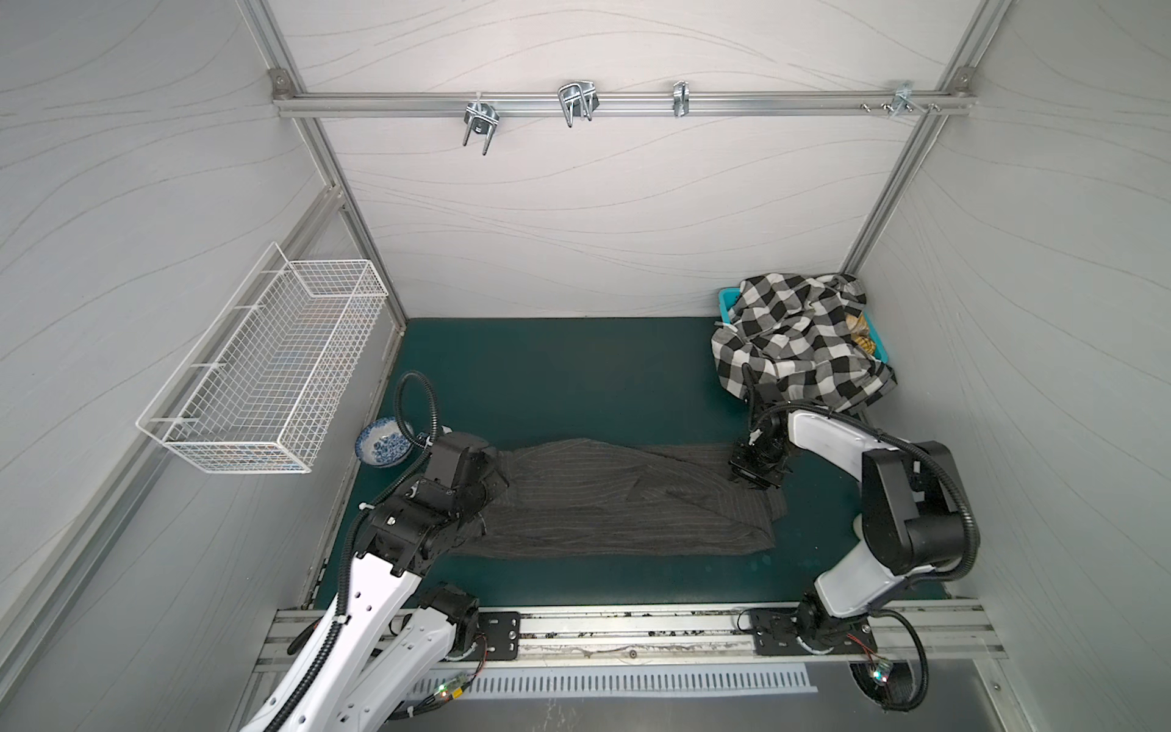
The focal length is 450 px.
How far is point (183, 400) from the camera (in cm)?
58.3
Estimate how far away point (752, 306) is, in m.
1.143
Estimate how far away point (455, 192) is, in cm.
98.5
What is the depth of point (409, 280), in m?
1.171
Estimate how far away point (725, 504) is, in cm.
89.9
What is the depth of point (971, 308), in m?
0.811
